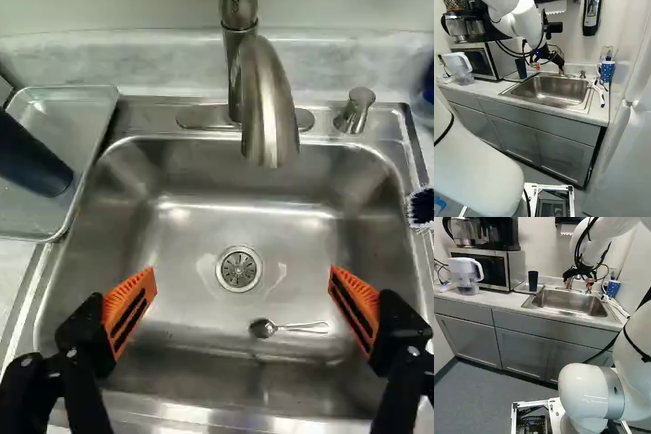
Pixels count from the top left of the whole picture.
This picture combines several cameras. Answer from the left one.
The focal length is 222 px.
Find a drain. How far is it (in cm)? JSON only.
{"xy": [239, 269], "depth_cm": 55.9}
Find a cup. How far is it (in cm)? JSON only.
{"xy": [5, 142], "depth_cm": 28.2}
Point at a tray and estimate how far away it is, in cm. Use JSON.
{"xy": [80, 125], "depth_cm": 43.8}
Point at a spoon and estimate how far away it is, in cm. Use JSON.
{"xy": [264, 330], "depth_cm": 48.8}
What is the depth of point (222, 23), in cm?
27.6
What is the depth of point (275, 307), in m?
0.509
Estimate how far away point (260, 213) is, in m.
0.577
